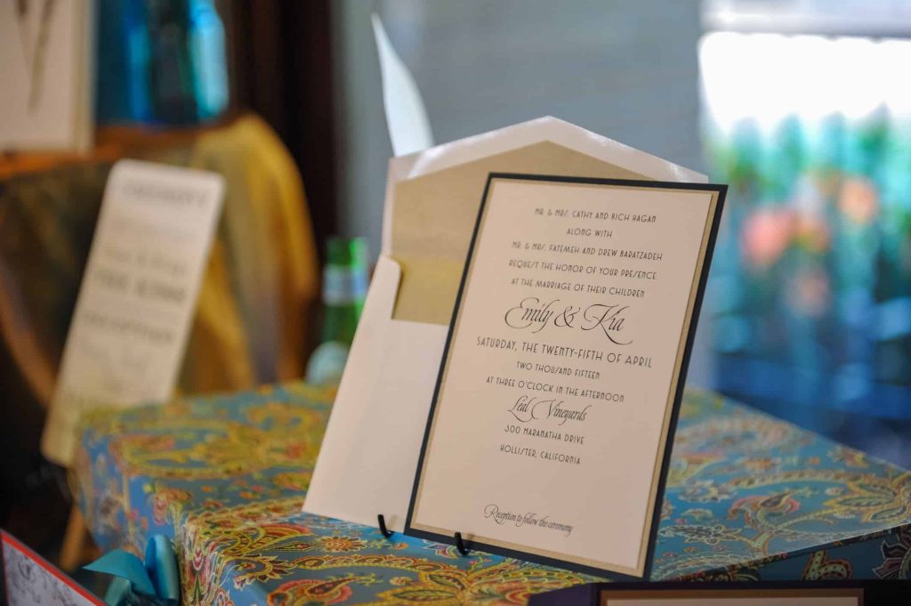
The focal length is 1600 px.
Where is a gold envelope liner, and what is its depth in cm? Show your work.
Pixel: (455, 218)
Edge pixels: (393, 311), (561, 145)
Size in the image = √((561 - 393)² + (311 - 145)²) = 236 px
True size ≈ 11.3 cm
Depth = focal length × true size / size in the image = 1600 × 11.3 / 236 = 76.6 cm
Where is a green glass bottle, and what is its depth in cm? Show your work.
Pixel: (339, 307)
Edge pixels: (325, 385), (351, 238)
Size in the image = √((351 - 325)² + (385 - 238)²) = 149 px
True size ≈ 10.1 cm
Depth = focal length × true size / size in the image = 1600 × 10.1 / 149 = 108.5 cm
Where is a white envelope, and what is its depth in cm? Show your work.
Pixel: (416, 346)
Edge pixels: (318, 510), (552, 120)
Size in the image = √((552 - 318)² + (510 - 120)²) = 455 px
True size ≈ 21.4 cm
Depth = focal length × true size / size in the image = 1600 × 21.4 / 455 = 75.3 cm
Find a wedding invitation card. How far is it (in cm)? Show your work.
Pixel: (565, 370)
Edge pixels: (516, 556), (616, 181)
Size in the image = √((616 - 516)² + (556 - 181)²) = 388 px
True size ≈ 17.0 cm
Depth = focal length × true size / size in the image = 1600 × 17.0 / 388 = 70.1 cm
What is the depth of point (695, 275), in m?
0.686
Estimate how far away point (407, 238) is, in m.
0.777
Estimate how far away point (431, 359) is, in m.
0.748
